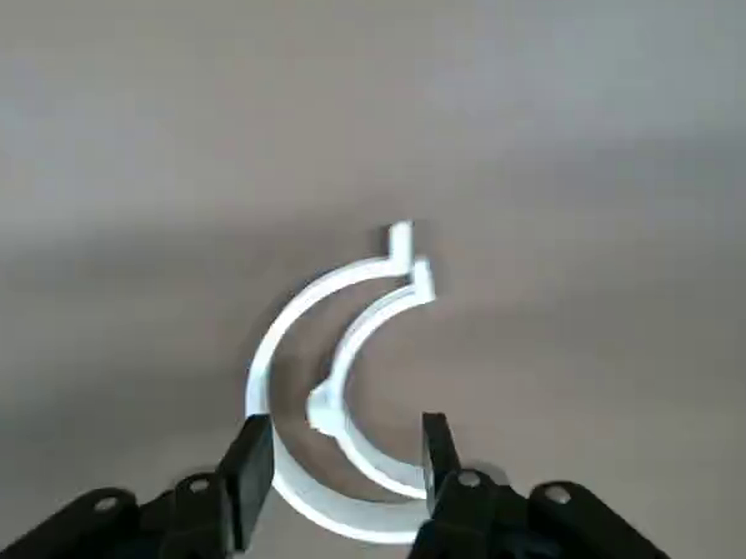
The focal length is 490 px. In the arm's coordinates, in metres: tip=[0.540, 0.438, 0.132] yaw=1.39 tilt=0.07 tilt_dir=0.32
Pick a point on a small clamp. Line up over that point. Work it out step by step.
Small clamp: pixel (364, 323)
Going straight down, the gripper lands at: (355, 325)
Error right in the image ≈ 0.005 m
Error up in the image ≈ 0.002 m
Image right, in the arm's axes = (cos(yaw), sin(yaw)) = (cos(1.39), sin(1.39)) = (0.180, 0.984)
Image up, in the arm's axes = (-sin(yaw), cos(yaw)) = (-0.984, 0.180)
Move = error right * image right + error up * image up = 0.005 * (0.180, 0.984) + 0.002 * (-0.984, 0.180) = (-0.001, 0.005) m
New position = tip + move = (0.540, 0.438) + (-0.001, 0.005) = (0.539, 0.443) m
Length of the move = sqrt((-0.001)^2 + 0.005^2) = 0.005 m
Lined up before the move (within 0.02 m)? 0.005 < 0.02, so yes
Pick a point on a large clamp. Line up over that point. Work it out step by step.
Large clamp: pixel (268, 345)
Going straight down, the gripper lands at: (355, 325)
Error right in the image ≈ -0.047 m
Error up in the image ≈ -0.009 m
Image right, in the arm's axes = (cos(yaw), sin(yaw)) = (cos(1.39), sin(1.39)) = (0.180, 0.984)
Image up, in the arm's axes = (-sin(yaw), cos(yaw)) = (-0.984, 0.180)
Move = error right * image right + error up * image up = -0.047 * (0.180, 0.984) + (-0.009) * (-0.984, 0.180) = (0.000, -0.048) m
New position = tip + move = (0.540, 0.438) + (0.000, -0.048) = (0.540, 0.390) m
Length of the move = sqrt(0.000^2 + (-0.048)^2) = 0.048 m
Lined up before the move (within 0.02 m)? 0.048 >= 0.02, so no
